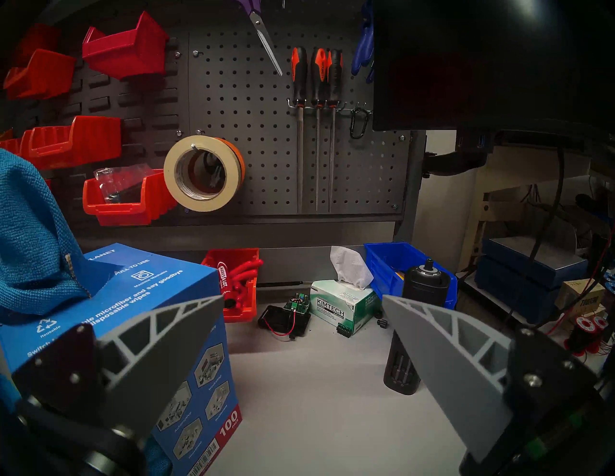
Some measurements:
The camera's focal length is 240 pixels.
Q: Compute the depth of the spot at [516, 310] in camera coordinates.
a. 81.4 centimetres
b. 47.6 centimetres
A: b.
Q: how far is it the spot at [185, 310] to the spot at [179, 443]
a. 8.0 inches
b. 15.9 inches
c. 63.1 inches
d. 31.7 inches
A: a.
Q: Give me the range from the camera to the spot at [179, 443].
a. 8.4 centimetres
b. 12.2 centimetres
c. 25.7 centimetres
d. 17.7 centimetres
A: d.
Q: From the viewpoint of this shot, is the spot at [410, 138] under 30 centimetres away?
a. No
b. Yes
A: a.
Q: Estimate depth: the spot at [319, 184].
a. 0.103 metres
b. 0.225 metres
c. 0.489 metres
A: c.
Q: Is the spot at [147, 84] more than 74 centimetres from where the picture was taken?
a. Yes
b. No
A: b.
